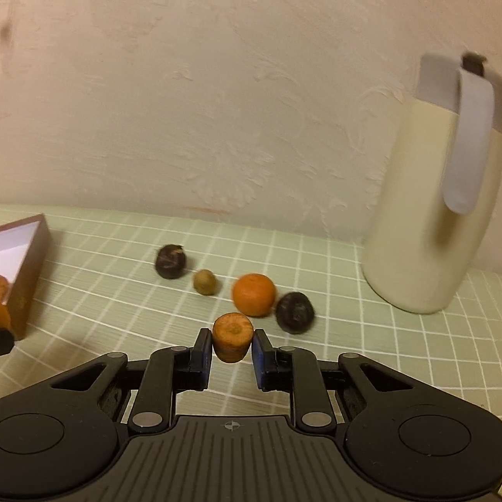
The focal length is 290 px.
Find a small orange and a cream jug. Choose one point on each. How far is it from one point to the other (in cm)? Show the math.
Small orange: pixel (252, 290), depth ≈ 26.6 cm
Cream jug: pixel (437, 197), depth ≈ 19.4 cm
Difference in the image plane ≈ 17.6 cm
Depth difference = 26.6 - 19.4 = 7.2 cm
Distance = √(difference in the image plane² + depth difference²) = √(17.6² + 7.2²) = 19.0 cm
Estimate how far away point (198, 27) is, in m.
0.27
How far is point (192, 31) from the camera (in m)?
0.27
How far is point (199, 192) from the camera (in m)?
0.42
